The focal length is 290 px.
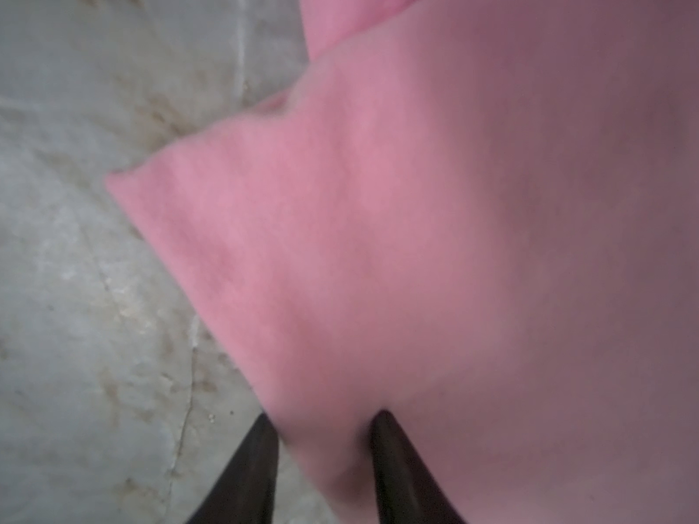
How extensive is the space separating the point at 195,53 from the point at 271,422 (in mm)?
90

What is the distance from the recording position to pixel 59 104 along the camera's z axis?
5.9 centimetres

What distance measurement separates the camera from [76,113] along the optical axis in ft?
0.20

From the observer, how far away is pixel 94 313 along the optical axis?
74mm

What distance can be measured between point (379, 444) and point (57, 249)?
9.6cm

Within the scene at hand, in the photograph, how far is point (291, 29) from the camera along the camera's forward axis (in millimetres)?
64

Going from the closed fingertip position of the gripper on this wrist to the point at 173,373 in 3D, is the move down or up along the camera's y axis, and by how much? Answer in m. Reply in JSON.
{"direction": "up", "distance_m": 0.019}

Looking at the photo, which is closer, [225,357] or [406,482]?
[406,482]

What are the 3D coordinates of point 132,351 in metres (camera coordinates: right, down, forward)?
(-0.063, 0.024, 0.080)

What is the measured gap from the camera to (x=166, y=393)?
3.41 inches

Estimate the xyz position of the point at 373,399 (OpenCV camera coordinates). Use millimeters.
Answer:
(7, 38, 88)

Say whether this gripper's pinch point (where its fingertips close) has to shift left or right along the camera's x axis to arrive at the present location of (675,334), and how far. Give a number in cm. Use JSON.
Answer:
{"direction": "right", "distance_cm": 11.3}

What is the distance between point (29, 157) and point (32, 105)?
0.01 meters

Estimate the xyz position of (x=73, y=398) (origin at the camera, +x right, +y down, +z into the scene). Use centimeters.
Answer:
(-8.2, 3.8, 8.1)

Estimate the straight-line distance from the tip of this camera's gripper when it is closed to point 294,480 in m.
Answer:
0.03

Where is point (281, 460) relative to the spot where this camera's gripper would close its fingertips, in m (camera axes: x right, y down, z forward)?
(-0.018, 0.017, 0.009)

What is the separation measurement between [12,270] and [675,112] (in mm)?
176

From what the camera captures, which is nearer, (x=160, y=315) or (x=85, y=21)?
(x=85, y=21)

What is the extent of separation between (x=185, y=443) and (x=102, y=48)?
10.5 cm

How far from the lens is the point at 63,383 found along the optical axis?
0.08 meters

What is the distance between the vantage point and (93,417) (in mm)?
84

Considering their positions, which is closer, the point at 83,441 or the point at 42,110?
the point at 42,110

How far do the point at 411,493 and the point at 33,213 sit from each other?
0.10 m

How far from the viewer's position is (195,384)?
88 millimetres

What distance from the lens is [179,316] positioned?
8.0 cm
